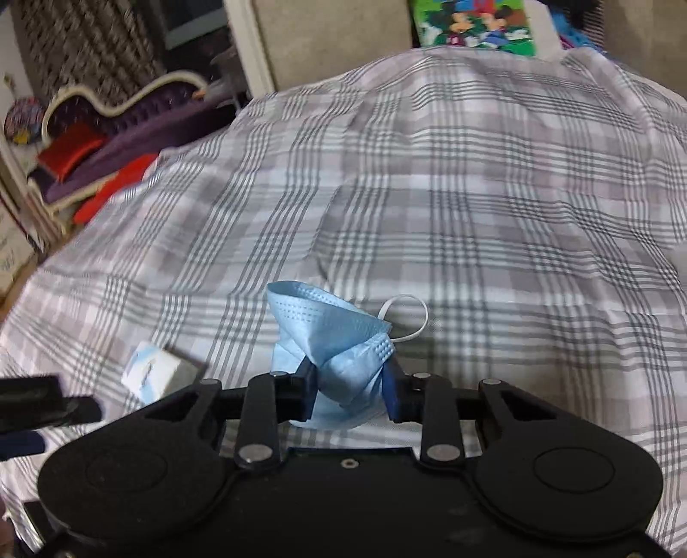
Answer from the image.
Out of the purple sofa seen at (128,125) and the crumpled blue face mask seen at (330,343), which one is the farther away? The purple sofa
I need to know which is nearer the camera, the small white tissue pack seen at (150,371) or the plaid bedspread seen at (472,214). The small white tissue pack
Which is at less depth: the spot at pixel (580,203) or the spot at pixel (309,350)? The spot at pixel (309,350)
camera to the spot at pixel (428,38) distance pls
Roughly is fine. 500 mm
